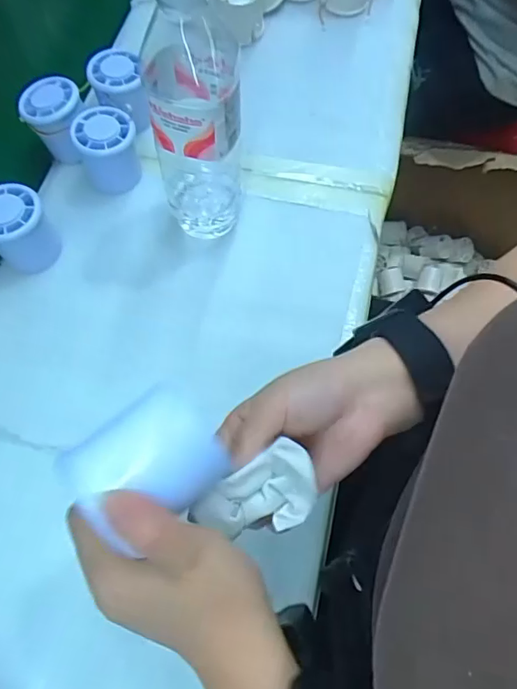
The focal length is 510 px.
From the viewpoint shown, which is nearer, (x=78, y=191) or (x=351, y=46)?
(x=78, y=191)

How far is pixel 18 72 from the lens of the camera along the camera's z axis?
4.864 ft

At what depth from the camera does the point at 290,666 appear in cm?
21.1

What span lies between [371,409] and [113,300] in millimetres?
270

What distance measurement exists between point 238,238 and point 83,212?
5.89 inches

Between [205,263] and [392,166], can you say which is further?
[392,166]

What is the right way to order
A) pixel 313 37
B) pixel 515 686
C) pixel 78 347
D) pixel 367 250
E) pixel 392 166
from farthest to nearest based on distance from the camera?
1. pixel 313 37
2. pixel 392 166
3. pixel 367 250
4. pixel 78 347
5. pixel 515 686

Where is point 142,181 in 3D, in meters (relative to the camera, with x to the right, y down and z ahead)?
(-0.115, -0.161, 0.501)

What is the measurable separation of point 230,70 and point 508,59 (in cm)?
69.8

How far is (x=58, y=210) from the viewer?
0.48m

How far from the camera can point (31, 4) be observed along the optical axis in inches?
49.59

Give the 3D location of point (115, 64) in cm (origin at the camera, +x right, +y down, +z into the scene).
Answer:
(-13.4, -26.3, 47.6)

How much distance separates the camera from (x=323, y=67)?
56.2 centimetres

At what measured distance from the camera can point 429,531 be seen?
6.11 inches

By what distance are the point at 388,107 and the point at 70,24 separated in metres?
1.13

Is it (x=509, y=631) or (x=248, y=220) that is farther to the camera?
(x=248, y=220)

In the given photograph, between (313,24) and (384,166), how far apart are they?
21.2 cm

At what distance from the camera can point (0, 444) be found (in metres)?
0.39

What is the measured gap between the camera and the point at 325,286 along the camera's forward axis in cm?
46.4

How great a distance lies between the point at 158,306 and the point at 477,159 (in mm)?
756

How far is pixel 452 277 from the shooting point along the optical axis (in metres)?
1.14

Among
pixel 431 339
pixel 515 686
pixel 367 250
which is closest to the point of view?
pixel 515 686

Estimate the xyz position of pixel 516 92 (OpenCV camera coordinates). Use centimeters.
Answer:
(44.9, -43.9, 88.4)
